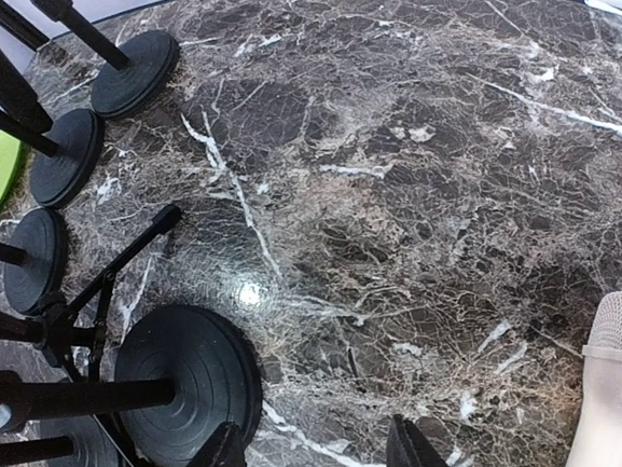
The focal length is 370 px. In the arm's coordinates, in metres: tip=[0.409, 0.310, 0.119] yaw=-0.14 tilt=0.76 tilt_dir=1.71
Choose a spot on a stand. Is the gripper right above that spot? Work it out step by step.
Stand: pixel (138, 69)
Where the gripper would land: (365, 395)
Error right in the image ≈ -0.198 m
Error up in the image ≈ 0.273 m
Image right, in the arm's axes = (cos(yaw), sin(yaw)) = (cos(-0.14), sin(-0.14)) = (0.990, -0.140)
Image up, in the arm's axes = (-sin(yaw), cos(yaw)) = (0.140, 0.990)
Move = error right · image right + error up · image up = -0.198 · (0.990, -0.140) + 0.273 · (0.140, 0.990) = (-0.158, 0.298) m
Goal = tip + move = (0.409, 0.310) + (-0.158, 0.298) = (0.251, 0.608) m
Distance to move = √((-0.158)² + 0.298²) = 0.337 m
Lined up (within 0.02 m)? 0.337 ≥ 0.02, so no
